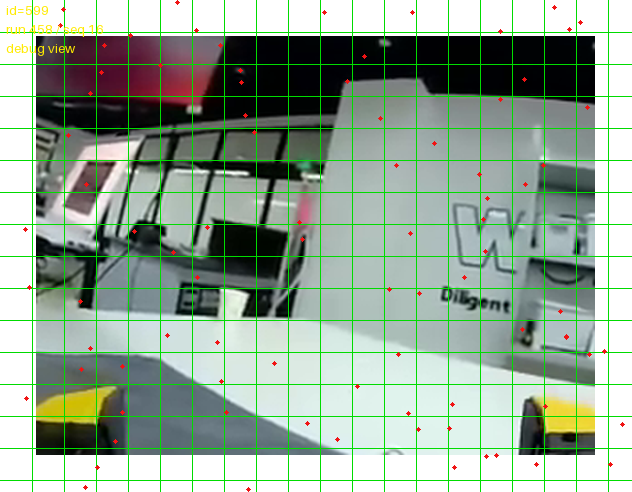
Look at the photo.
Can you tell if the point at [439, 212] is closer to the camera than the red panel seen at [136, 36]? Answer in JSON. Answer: {"estimate": false}
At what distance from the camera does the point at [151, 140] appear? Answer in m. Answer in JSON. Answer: {"estimate_m": 5.81}
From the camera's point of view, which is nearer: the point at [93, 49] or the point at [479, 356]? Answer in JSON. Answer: {"estimate": "point at [93, 49]"}
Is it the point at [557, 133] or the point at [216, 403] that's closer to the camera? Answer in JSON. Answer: {"estimate": "point at [216, 403]"}
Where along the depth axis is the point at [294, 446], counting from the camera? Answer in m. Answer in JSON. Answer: {"estimate_m": 0.36}
